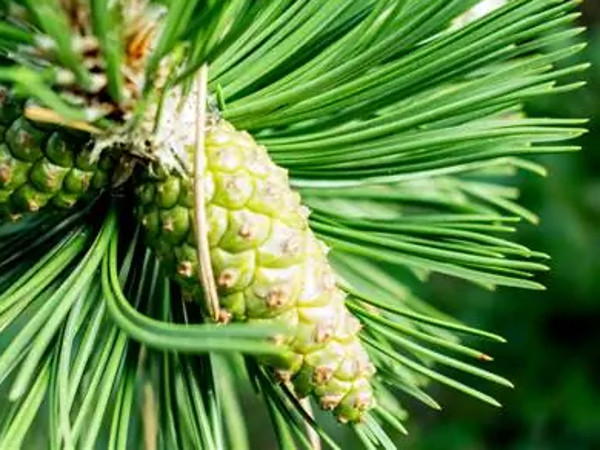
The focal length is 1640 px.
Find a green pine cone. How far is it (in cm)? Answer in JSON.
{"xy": [263, 264], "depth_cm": 31.1}
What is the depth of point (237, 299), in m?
0.312
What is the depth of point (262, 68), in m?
0.345
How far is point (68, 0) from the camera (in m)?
0.284
